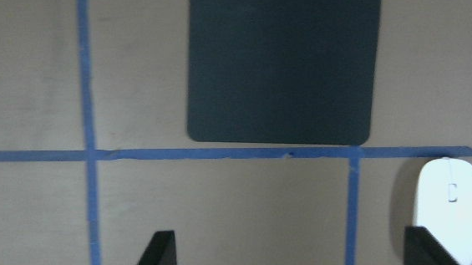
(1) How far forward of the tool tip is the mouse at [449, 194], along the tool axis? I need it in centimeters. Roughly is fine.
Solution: About 17 centimeters
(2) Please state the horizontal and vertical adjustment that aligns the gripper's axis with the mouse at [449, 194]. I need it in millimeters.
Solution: Right by 154 millimeters and down by 42 millimeters
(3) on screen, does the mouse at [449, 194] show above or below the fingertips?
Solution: Above
